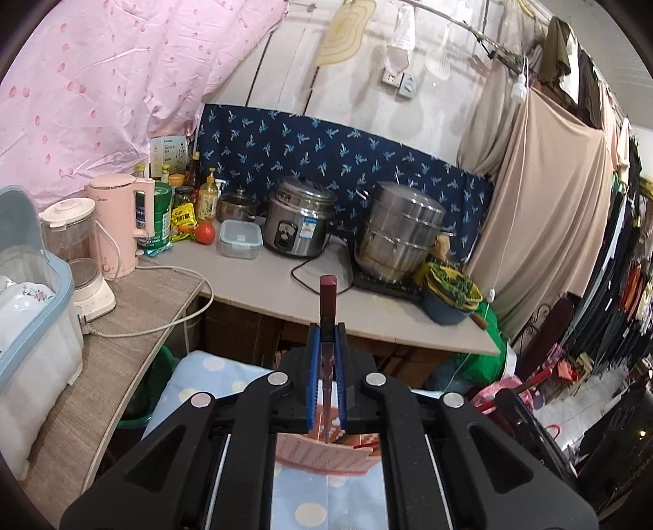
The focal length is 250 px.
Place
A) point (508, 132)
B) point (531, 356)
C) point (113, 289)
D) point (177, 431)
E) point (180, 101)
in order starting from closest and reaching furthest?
1. point (177, 431)
2. point (113, 289)
3. point (180, 101)
4. point (508, 132)
5. point (531, 356)

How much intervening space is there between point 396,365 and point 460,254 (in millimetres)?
601

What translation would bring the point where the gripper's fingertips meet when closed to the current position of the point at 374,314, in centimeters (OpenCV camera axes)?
(15.0, 12.3, 63.7)

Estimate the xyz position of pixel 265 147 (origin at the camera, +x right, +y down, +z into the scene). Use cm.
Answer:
(-27.4, -51.8, 100.1)

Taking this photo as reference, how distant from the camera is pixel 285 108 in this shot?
1.003 metres

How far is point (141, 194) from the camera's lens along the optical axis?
0.534m

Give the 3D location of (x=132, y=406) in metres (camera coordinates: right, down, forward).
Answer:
(-0.515, 0.376, 0.433)

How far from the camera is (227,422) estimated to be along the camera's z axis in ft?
0.198

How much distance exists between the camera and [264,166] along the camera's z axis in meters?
1.048

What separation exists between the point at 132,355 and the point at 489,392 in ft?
4.192

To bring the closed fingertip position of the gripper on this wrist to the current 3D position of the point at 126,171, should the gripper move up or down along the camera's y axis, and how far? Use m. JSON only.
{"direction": "up", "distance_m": 0.349}

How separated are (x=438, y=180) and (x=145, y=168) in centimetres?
126.6

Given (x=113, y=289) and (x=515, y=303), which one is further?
(x=515, y=303)

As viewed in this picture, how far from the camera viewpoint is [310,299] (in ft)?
2.437

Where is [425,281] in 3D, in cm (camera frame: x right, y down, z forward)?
(36.5, 6.3, 88.6)

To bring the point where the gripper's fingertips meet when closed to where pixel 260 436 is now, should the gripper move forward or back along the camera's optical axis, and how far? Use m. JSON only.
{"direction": "back", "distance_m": 0.081}

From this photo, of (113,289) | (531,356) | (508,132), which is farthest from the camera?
(531,356)

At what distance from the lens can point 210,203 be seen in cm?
91.0

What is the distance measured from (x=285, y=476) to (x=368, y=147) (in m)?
1.129

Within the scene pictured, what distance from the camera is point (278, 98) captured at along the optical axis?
0.978 m

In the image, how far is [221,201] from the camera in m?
0.968

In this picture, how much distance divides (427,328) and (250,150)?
1023mm

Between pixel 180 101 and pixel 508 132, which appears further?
pixel 508 132

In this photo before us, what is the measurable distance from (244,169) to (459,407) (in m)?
1.190

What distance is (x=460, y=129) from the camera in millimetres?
1044

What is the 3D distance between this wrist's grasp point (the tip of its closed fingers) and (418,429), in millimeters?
83

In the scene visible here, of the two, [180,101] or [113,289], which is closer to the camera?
[113,289]
